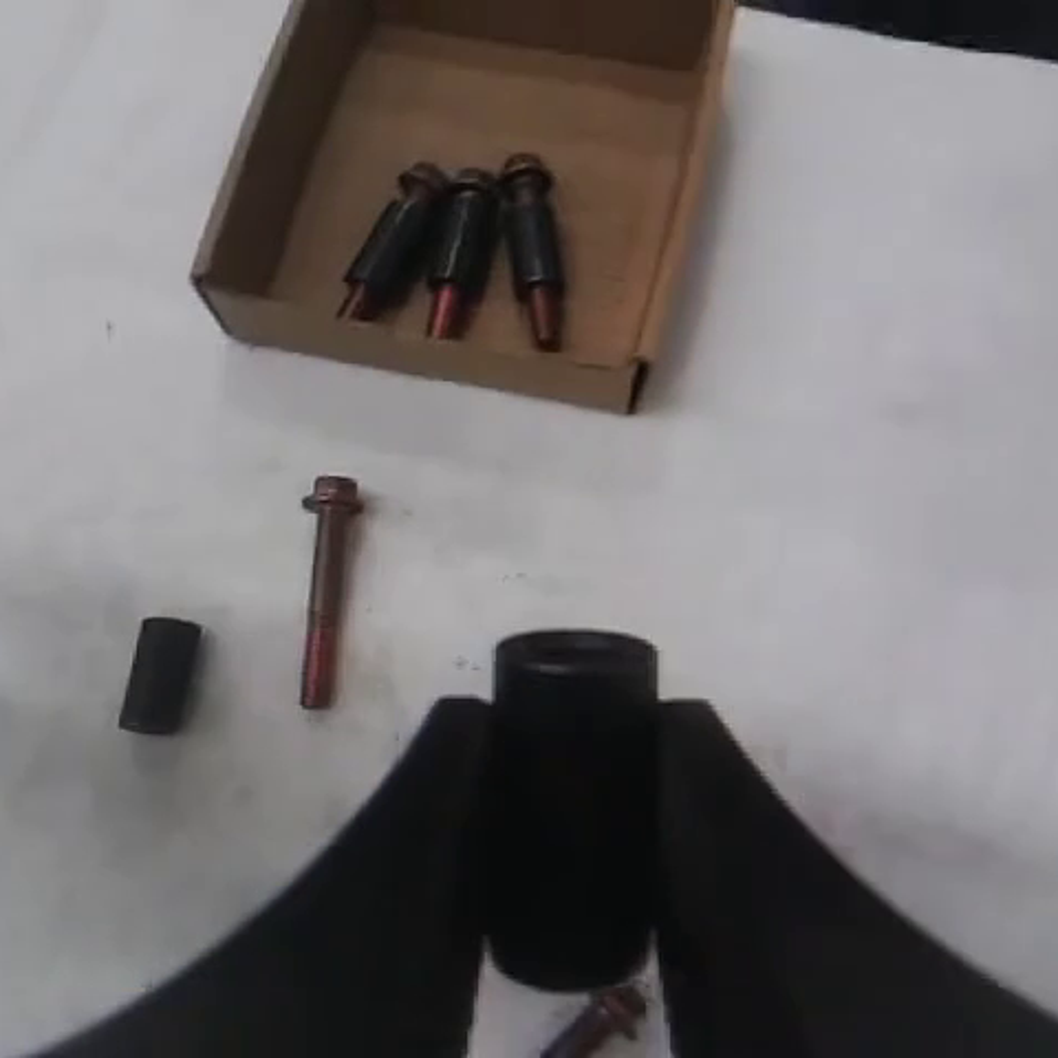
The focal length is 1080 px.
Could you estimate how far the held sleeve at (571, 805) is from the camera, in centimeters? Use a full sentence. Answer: From the lens, the held sleeve at (571, 805) is about 10.6 centimeters away.
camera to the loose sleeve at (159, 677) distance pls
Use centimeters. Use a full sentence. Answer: The distance between the lens and the loose sleeve at (159, 677) is 33.3 centimeters.
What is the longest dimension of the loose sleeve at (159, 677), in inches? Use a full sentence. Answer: Measured end to end, the loose sleeve at (159, 677) is approximately 1.4 inches.
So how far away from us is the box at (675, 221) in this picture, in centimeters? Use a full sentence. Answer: The range from the camera to the box at (675, 221) is 36.2 centimeters.
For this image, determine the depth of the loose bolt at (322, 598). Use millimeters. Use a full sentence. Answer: The distance from the camera to the loose bolt at (322, 598) is 348 millimeters.
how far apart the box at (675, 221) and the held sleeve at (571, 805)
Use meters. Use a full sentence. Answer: The estimated distance from the held sleeve at (571, 805) to the box at (675, 221) is 0.284 meters.
